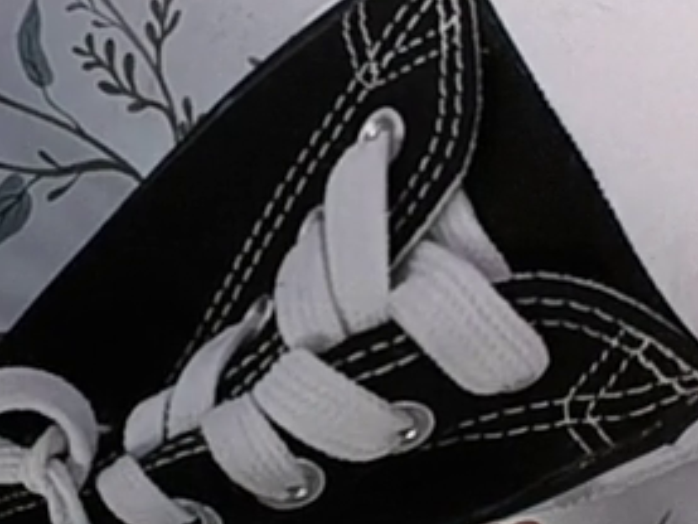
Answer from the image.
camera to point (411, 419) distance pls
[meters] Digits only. 0.107
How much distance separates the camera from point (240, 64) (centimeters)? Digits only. 17.5
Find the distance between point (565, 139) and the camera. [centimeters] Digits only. 10.2
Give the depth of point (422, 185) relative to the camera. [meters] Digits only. 0.112
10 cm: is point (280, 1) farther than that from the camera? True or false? True
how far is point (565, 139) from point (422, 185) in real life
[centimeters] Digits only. 2.0
